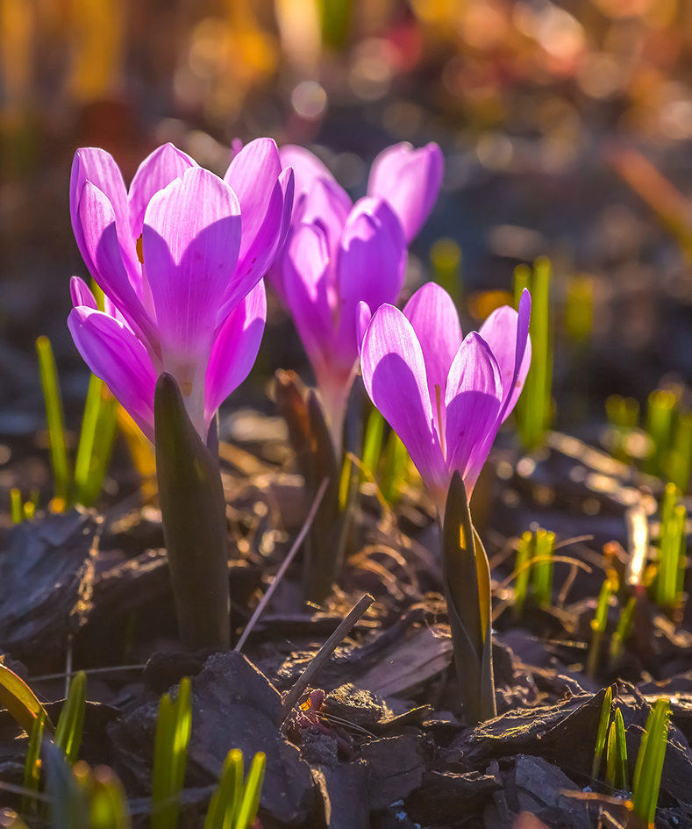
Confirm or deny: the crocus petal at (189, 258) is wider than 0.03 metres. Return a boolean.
false
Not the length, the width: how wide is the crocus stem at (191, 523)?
0.011 metres
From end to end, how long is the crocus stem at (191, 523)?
0.050 metres
